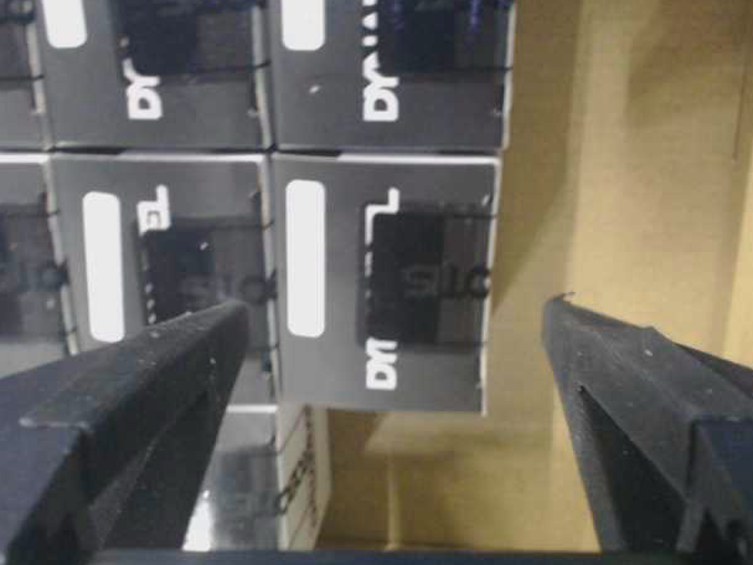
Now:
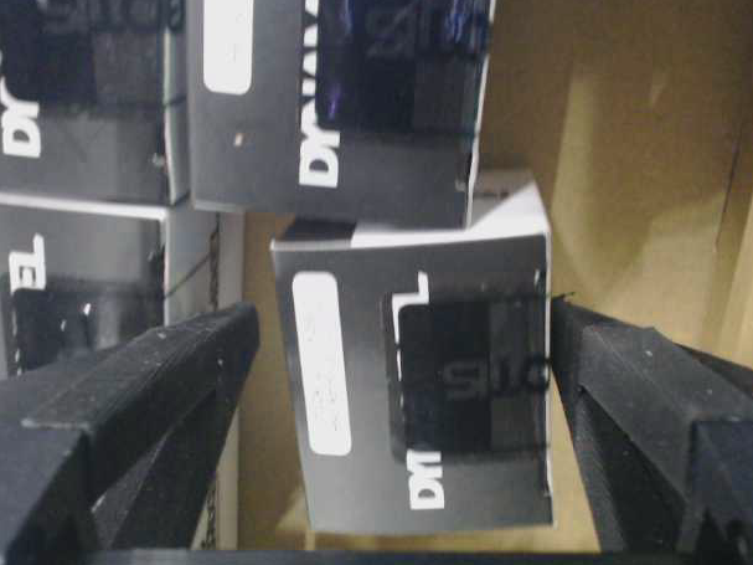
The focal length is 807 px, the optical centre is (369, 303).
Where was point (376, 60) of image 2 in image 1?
[422, 13]
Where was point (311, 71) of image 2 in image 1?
[371, 27]
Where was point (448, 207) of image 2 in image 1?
[486, 132]
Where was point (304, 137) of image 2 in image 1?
[367, 81]
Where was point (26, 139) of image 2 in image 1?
[148, 105]
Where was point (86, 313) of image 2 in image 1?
[203, 246]
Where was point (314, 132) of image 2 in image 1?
[375, 77]
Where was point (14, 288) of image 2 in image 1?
[143, 231]
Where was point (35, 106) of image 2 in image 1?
[154, 77]
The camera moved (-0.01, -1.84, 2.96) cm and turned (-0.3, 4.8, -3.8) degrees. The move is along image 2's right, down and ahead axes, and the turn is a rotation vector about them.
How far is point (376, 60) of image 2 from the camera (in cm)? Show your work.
Same point in image 1: (422, 13)
Lens distortion: small
Without the rotation = (422, 13) rotated by (0.3, -4.8, 3.8) degrees = (374, 11)
Disparity in y = 11 - 60 = -49 px
Pixels from centre = 11 - 303 = -292 px
Depth = (focal length · move down - pixels from centre · move ahead) / disparity = (807 · (-1.84) - (-292) · 2.96) / (-49) = (-1484.88 - (-864.32)) / (-49) = -620.56 / (-49) = 12.7 cm
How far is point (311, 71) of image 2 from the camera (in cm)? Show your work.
Same point in image 1: (371, 27)
Lens distortion: small
Without the rotation = (371, 27) rotated by (0.3, -4.8, 3.8) degrees = (322, 20)
Disparity in y = 20 - 71 = -51 px
Pixels from centre = 20 - 303 = -283 px
Depth = (focal length · move down - pixels from centre · move ahead) / disparity = (807 · (-1.84) - (-283) · 2.96) / (-51) = (-1484.88 - (-837.68)) / (-51) = -647.2 / (-51) = 12.7 cm
